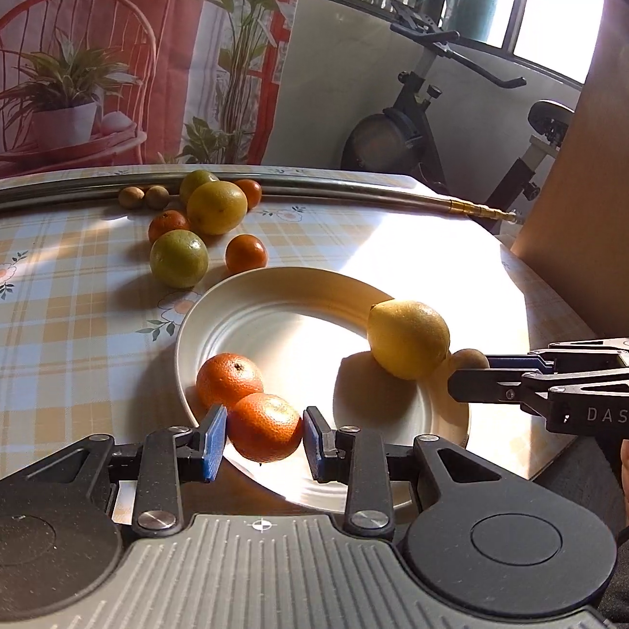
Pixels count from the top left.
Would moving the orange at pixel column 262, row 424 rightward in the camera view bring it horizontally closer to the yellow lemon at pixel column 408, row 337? yes
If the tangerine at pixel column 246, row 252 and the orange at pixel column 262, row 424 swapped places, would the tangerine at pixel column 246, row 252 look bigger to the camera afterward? yes
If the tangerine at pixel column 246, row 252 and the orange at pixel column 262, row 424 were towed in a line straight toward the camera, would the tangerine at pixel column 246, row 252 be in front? no
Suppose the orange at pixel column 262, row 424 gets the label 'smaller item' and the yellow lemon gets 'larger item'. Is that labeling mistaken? no
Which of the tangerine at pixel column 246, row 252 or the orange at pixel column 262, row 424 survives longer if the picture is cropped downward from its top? the orange
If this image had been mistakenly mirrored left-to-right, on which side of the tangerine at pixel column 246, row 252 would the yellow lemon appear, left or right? left
